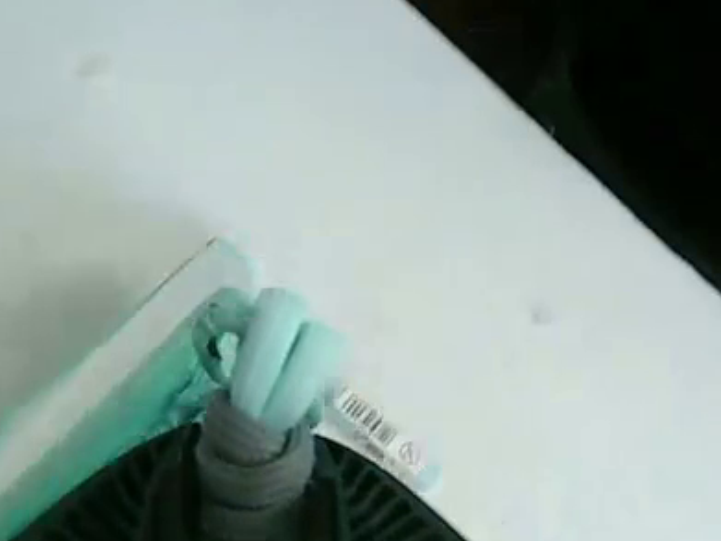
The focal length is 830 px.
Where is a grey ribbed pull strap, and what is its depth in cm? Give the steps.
Position in the image: (255, 469)
Opposite edges: (200, 527), (296, 529)
Apparent span = sqrt((296 - 200)^2 + (529 - 527)^2) = 96 px
True span: about 1.5 cm
Distance from the camera = focal length * true span / apparent span = 830 * 1.5 / 96 = 13.0 cm
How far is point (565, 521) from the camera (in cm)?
39.4
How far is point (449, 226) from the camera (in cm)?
45.0
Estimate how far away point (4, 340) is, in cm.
37.2
